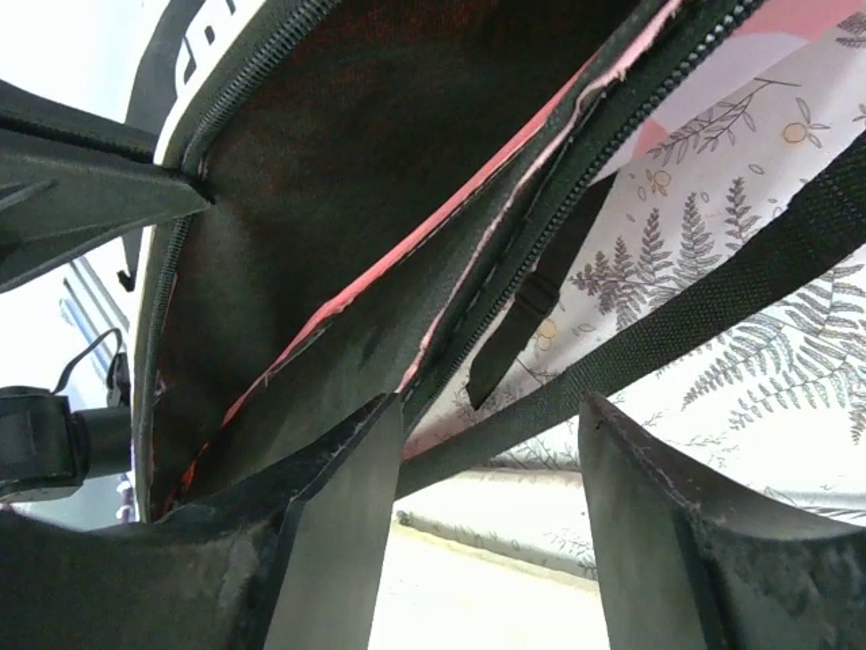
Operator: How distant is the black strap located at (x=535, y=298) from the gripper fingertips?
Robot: The gap is 15.7 cm.
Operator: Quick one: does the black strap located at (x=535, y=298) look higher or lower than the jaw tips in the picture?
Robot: The black strap located at (x=535, y=298) is higher in the picture.
